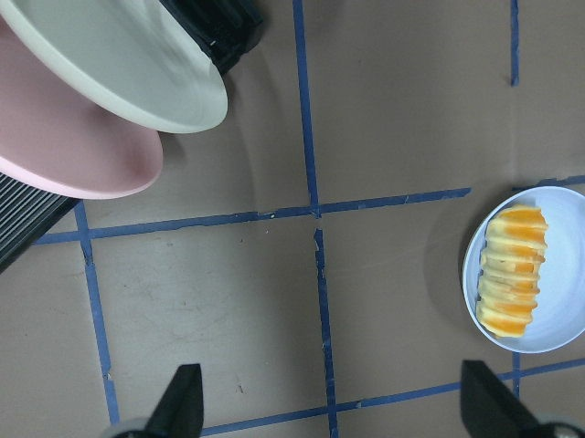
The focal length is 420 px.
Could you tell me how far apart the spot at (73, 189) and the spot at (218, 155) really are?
7.1 inches
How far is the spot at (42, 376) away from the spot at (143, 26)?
14.3 inches
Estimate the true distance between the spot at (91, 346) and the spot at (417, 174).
15.7 inches
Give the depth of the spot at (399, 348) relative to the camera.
19.8 inches
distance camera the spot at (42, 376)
17.3 inches
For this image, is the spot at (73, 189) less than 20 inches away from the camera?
yes
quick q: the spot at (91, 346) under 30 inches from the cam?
yes
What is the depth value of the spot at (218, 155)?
17.3 inches
